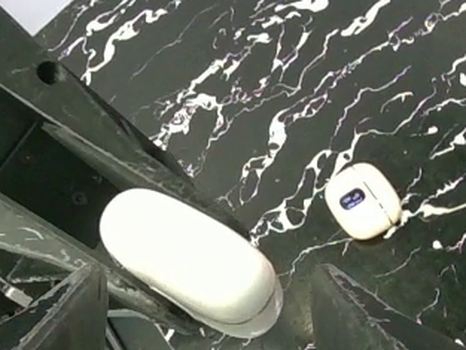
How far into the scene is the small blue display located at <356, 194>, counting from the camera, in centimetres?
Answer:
The estimated depth of the small blue display located at <356, 194> from the camera is 41.5cm.
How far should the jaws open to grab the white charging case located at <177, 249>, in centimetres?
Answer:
The real width of the white charging case located at <177, 249> is roughly 2.4cm.
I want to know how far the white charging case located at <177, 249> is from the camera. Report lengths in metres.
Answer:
From where the picture was taken, the white charging case located at <177, 249> is about 0.149m away.
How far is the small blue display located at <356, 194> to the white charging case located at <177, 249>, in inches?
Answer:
As the crow flies, the small blue display located at <356, 194> to the white charging case located at <177, 249> is 11.4in.
